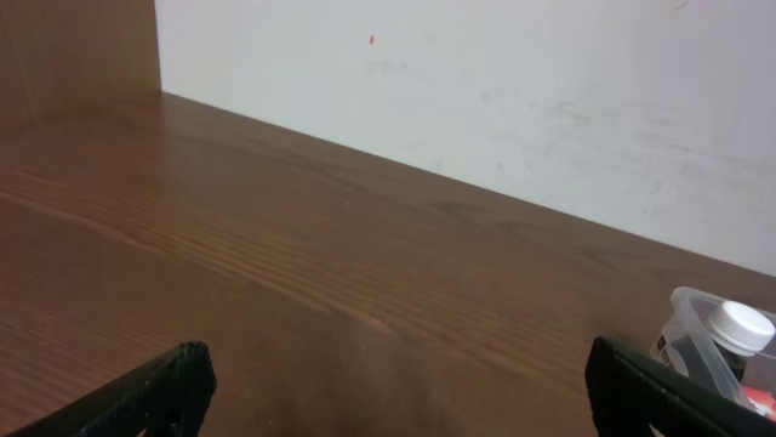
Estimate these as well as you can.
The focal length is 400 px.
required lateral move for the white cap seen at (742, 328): right
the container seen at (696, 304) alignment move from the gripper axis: right: 8.7in, down: 4.2in
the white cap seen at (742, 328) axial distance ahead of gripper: 4.7in
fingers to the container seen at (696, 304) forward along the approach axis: 6.1in
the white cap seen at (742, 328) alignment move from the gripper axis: right: 8.7in, down: 3.8in
